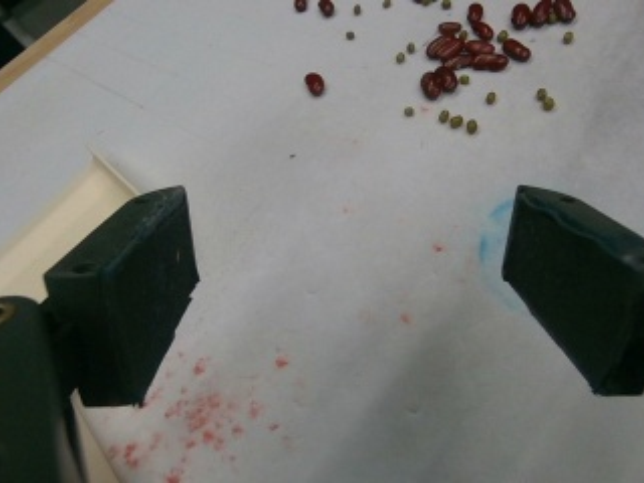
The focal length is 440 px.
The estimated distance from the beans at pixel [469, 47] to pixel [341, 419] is 17.3 cm.
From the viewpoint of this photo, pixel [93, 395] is 7.7 cm away.
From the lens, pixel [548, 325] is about 9.2 cm away.
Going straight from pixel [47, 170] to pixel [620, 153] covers 29.3 cm.
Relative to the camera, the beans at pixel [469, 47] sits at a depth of 20.3 cm.
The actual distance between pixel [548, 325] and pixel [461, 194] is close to 8.3 cm.
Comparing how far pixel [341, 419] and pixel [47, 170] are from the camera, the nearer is pixel [341, 419].
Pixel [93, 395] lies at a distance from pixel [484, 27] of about 21.9 cm.
